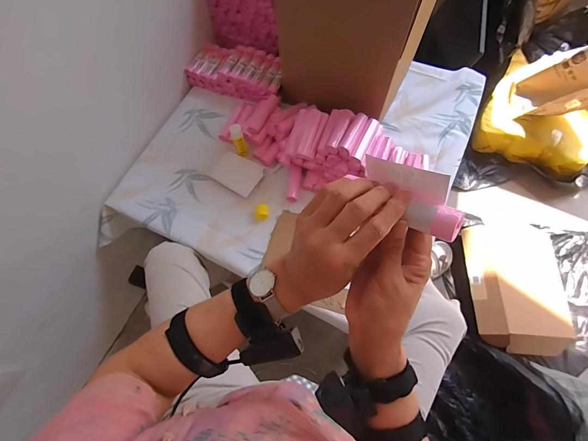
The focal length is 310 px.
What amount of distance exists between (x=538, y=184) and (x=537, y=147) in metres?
0.154

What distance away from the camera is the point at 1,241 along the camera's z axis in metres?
0.555

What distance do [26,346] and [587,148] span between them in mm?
2027

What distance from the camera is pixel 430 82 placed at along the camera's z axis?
92.1 centimetres

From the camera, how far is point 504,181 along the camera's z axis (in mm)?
1316

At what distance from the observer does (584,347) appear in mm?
1082

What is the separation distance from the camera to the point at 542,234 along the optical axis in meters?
1.212

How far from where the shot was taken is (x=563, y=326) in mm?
1002

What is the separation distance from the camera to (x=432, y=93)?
2.964 feet

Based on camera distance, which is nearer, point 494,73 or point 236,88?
point 236,88

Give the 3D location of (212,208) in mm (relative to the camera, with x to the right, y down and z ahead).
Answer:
(-204, -29, 780)

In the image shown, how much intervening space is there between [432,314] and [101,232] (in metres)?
0.840

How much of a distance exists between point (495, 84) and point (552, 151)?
389 millimetres

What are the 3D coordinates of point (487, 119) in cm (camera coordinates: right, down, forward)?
(79.5, -41.6, 128.5)

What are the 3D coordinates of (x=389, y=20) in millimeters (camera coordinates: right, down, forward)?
(197, -415, 647)

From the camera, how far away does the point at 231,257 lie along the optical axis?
71.8 centimetres

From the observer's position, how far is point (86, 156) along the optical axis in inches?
27.30

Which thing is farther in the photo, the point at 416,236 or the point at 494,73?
the point at 494,73

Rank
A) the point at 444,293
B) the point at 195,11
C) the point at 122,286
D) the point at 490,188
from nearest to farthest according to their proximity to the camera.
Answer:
the point at 195,11 < the point at 122,286 < the point at 444,293 < the point at 490,188

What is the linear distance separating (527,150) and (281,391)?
1361mm

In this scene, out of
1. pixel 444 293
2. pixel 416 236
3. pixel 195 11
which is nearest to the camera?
pixel 416 236

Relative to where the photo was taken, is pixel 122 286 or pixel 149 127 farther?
pixel 122 286

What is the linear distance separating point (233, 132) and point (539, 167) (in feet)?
4.107
